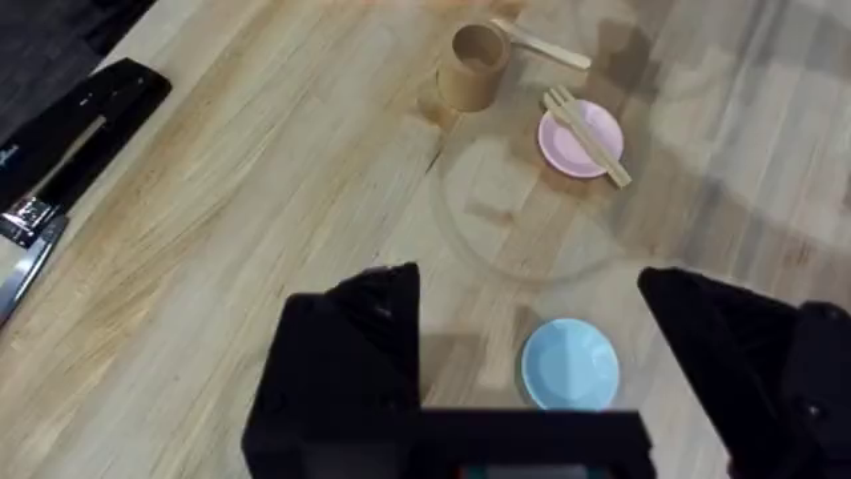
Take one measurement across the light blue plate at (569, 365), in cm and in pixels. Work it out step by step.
Actual size ≈ 8.1 cm
Edges: (520, 364), (618, 364)
Size in the image = 618 - 520 = 98 px
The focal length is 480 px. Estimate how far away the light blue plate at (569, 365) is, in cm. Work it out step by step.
Distance = focal length * actual size / size in the image = 480 * 8.1 / 98 = 39.7 cm
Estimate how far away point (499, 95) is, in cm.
46.8
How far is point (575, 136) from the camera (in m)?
0.450
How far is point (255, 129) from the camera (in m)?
0.441
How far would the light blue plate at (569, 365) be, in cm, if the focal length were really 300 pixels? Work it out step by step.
Distance = focal length * actual size / size in the image = 300 * 8.1 / 98 = 24.8 cm
